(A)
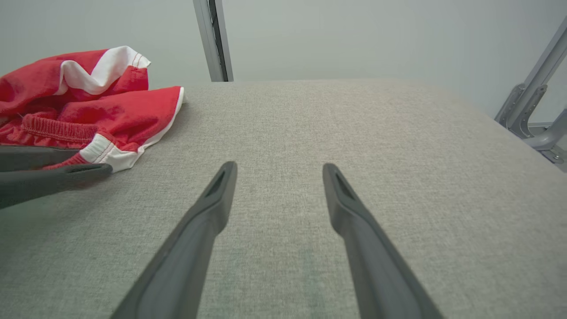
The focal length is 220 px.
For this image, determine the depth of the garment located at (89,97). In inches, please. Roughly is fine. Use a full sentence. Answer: The camera is separated from the garment located at (89,97) by 9 inches.
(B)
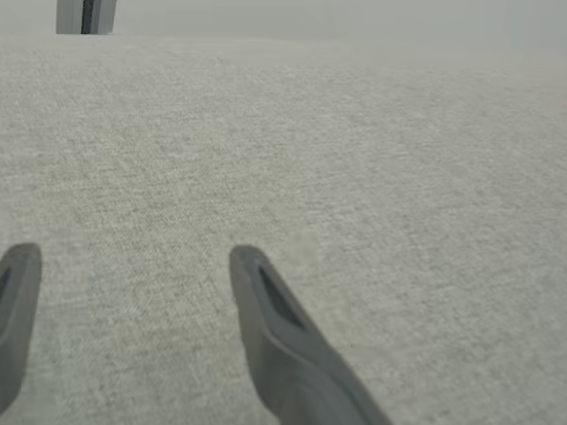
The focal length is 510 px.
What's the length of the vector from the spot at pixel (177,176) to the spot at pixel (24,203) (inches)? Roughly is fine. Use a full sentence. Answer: The spot at pixel (177,176) and the spot at pixel (24,203) are 2 inches apart.
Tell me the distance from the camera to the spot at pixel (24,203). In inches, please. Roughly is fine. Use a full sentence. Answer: The spot at pixel (24,203) sits 5 inches from the camera.
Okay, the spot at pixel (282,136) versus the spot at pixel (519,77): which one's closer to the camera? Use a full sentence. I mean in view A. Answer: From the camera's viewpoint, the closer of the spot at pixel (282,136) and the spot at pixel (519,77) is the spot at pixel (282,136).
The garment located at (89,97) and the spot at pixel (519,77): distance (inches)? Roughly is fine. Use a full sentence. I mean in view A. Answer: The distance separating the garment located at (89,97) and the spot at pixel (519,77) is roughly 44 inches.
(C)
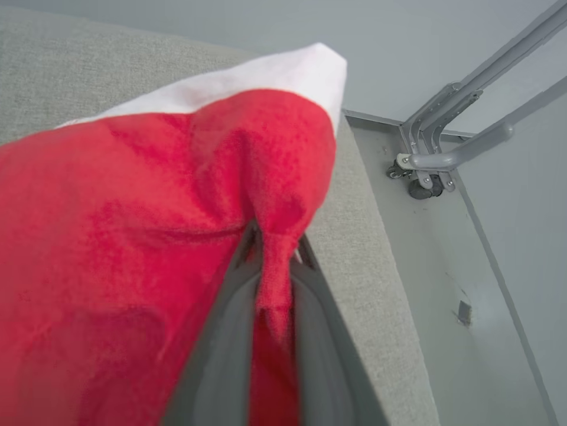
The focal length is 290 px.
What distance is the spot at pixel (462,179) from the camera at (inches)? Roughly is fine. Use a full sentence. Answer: In camera coordinates, the spot at pixel (462,179) has a depth of 29 inches.
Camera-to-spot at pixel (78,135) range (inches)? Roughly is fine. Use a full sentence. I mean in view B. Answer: The spot at pixel (78,135) sits 7 inches from the camera.
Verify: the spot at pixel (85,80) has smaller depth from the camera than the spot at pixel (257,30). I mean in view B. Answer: yes
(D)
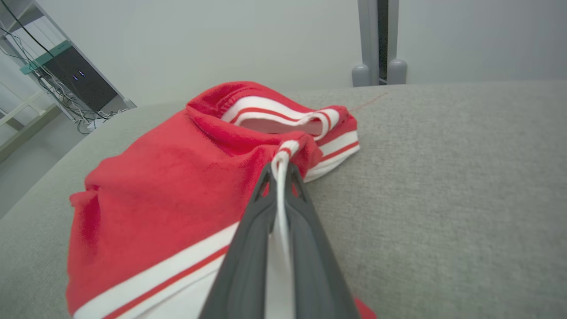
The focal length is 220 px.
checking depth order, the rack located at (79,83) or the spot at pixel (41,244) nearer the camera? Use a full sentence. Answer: Of the two, the rack located at (79,83) and the spot at pixel (41,244), the one nearest the camera is the spot at pixel (41,244).
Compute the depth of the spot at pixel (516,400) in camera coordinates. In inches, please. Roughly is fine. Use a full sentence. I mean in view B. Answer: Seen from the camera, the spot at pixel (516,400) lies at a depth of 6 inches.
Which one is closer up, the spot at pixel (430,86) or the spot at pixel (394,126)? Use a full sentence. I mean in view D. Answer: Between the spot at pixel (430,86) and the spot at pixel (394,126), the one closer to the camera is the spot at pixel (394,126).
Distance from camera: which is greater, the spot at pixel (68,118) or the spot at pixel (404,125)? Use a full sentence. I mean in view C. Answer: Between the spot at pixel (68,118) and the spot at pixel (404,125), the object deeper in the scene is the spot at pixel (404,125).
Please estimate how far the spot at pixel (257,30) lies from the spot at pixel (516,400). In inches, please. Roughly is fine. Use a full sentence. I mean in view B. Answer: The segment joining the spot at pixel (257,30) and the spot at pixel (516,400) has a length of 24 inches.
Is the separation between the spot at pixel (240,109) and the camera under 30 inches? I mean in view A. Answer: yes
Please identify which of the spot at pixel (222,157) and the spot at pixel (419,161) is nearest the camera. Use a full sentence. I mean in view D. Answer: Of the spot at pixel (222,157) and the spot at pixel (419,161), the lower depth value goes to the spot at pixel (222,157).
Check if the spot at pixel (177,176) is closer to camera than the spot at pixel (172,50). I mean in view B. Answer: yes
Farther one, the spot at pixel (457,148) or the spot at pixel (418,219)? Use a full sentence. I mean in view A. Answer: Comparing the spot at pixel (418,219) and the spot at pixel (457,148), the more distant object is the spot at pixel (457,148).
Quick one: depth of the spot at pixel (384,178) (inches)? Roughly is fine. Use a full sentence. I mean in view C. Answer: The z-distance from the camera to the spot at pixel (384,178) is 28 inches.
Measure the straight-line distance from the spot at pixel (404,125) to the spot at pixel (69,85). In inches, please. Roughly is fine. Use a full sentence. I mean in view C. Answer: The actual distance between the spot at pixel (404,125) and the spot at pixel (69,85) is close to 30 inches.
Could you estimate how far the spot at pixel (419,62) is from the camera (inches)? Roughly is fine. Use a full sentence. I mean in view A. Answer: The camera depth at the spot at pixel (419,62) is 25 inches.
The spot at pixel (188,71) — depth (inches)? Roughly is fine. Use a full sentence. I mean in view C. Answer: The camera sees the spot at pixel (188,71) at a depth of 8 inches.
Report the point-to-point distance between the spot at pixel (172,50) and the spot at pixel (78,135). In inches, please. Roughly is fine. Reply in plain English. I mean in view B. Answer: Straight-line distance, the spot at pixel (172,50) to the spot at pixel (78,135): 4 inches.
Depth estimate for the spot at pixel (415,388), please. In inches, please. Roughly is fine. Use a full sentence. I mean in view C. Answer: The spot at pixel (415,388) appears at a camera distance of 7 inches.
